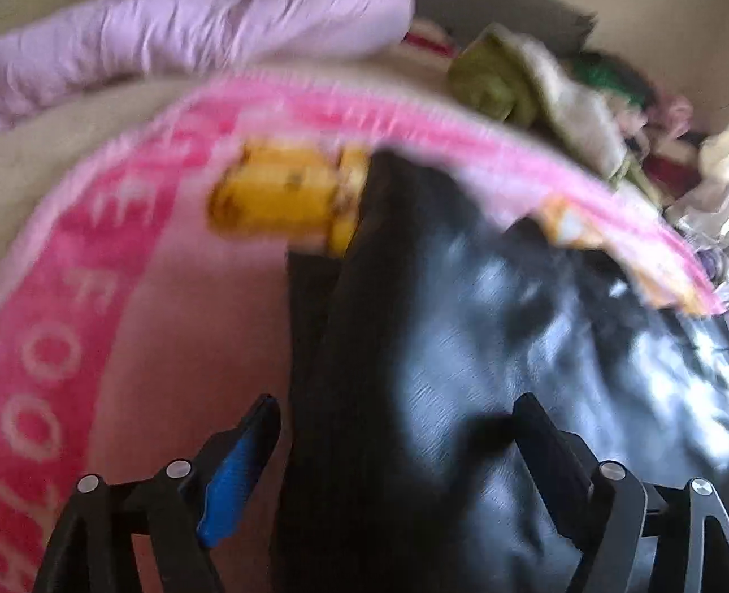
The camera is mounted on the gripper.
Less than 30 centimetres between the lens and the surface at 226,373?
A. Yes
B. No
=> A
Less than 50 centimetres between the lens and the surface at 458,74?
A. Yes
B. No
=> B
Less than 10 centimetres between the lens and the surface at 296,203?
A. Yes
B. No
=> B
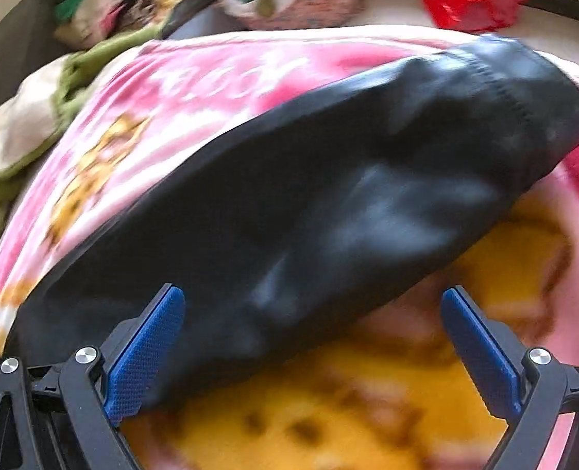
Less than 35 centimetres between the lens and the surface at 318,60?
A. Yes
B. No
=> A
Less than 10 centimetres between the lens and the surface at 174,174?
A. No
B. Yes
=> A
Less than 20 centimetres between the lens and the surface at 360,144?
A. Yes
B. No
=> A
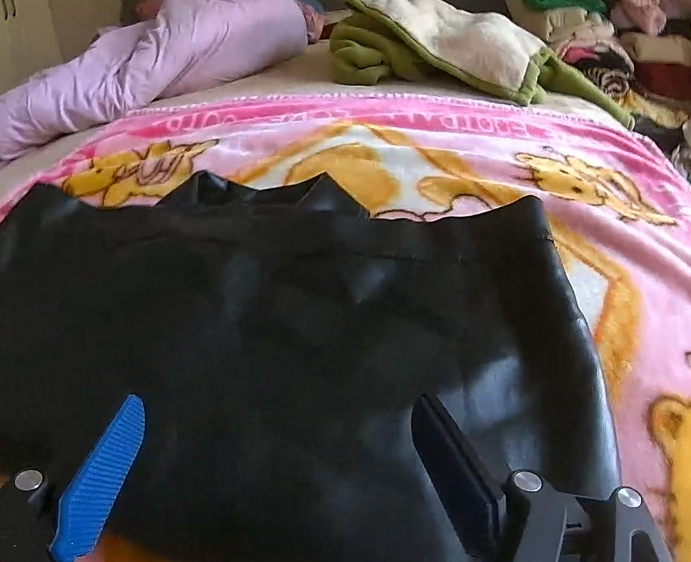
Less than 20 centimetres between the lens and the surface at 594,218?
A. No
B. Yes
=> A
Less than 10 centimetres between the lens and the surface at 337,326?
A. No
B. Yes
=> A
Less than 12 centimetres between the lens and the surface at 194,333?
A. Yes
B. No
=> B
